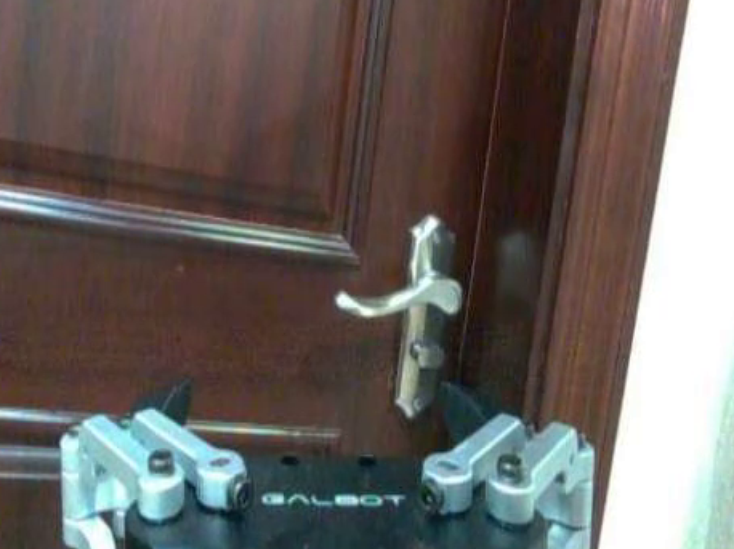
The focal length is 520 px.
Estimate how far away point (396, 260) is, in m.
0.48
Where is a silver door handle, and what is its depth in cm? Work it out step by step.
Location: (438, 290)
Edge pixels: (335, 298), (460, 293)
Size in the image = √((460 − 335)² + (298 − 293)²) = 125 px
Actual size ≈ 11.2 cm
Distance from the camera = focal length × actual size / size in the image = 520 × 11.2 / 125 = 46.6 cm
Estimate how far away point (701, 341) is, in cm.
45.5
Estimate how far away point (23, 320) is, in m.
0.42
